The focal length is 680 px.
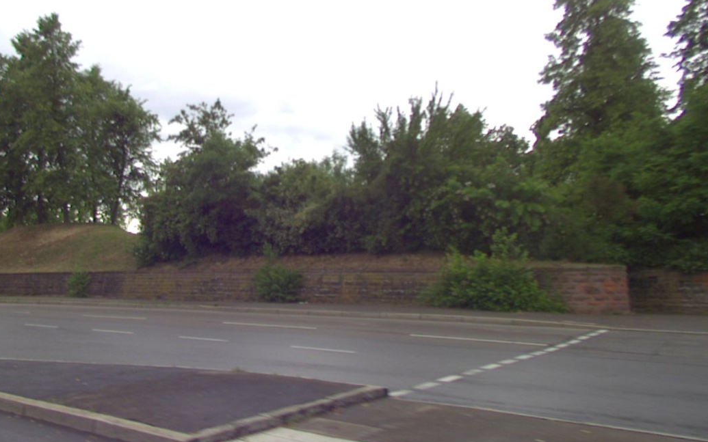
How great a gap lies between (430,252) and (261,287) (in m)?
6.10

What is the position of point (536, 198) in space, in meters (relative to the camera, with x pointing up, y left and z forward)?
(0.63, -5.37, 22.09)

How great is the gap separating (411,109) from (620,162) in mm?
7147

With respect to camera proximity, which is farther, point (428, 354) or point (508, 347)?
point (508, 347)

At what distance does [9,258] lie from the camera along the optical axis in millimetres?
38393

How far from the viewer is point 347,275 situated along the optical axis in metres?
24.0

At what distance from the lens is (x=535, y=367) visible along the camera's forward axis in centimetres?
974

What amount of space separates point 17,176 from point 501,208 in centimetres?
3645

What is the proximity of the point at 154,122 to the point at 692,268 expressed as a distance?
120 ft

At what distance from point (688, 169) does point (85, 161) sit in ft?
116

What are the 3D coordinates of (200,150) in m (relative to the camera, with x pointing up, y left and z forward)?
(3.15, 7.03, 30.71)

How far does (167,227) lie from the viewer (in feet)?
95.4

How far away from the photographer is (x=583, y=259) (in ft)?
69.8

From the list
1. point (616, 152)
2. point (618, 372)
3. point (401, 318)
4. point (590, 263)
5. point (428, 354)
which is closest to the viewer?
point (618, 372)

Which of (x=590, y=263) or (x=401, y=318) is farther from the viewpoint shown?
(x=590, y=263)

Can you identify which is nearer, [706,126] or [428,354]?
[428,354]

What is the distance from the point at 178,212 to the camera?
94.7 feet

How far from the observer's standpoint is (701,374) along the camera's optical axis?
9456 millimetres

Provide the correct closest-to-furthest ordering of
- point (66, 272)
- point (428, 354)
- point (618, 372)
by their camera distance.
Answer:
point (618, 372)
point (428, 354)
point (66, 272)

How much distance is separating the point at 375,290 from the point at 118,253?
53.0ft

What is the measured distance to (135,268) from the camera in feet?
96.8

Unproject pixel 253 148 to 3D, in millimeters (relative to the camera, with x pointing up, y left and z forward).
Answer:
(3262, 4668, 31334)

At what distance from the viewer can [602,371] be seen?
9.71 m
